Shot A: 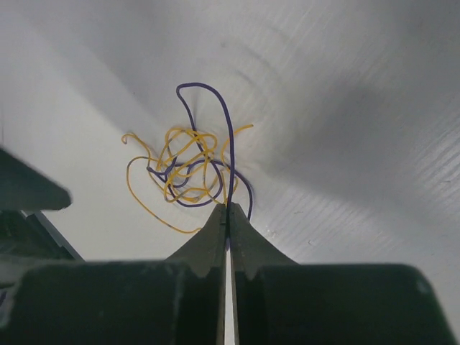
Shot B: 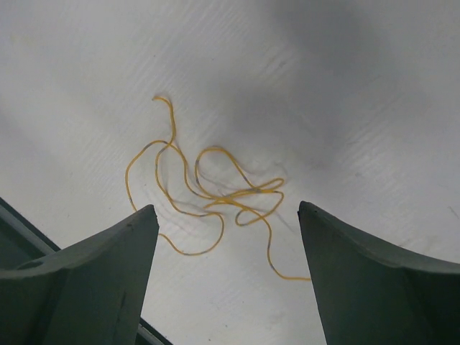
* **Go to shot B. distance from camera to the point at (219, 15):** 15cm
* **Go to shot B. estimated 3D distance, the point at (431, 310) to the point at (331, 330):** 6cm
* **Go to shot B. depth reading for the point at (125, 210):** 23cm
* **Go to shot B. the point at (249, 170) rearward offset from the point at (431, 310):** 13cm
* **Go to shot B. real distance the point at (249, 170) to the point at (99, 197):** 13cm
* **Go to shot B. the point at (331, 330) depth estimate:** 11cm
